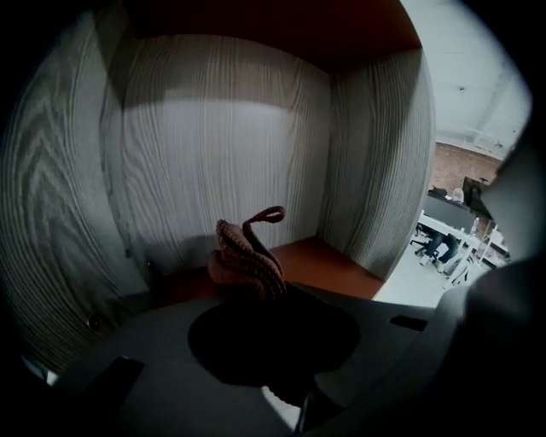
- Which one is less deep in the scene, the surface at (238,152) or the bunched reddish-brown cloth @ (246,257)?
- The bunched reddish-brown cloth @ (246,257).
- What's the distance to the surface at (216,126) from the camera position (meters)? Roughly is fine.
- 0.10 m.
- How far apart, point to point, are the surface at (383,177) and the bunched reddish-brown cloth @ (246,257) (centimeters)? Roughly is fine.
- 15 cm.
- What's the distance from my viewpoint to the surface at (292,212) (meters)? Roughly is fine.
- 0.18 m.
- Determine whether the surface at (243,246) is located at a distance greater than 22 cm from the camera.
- No.
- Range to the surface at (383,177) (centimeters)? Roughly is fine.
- 11 cm.
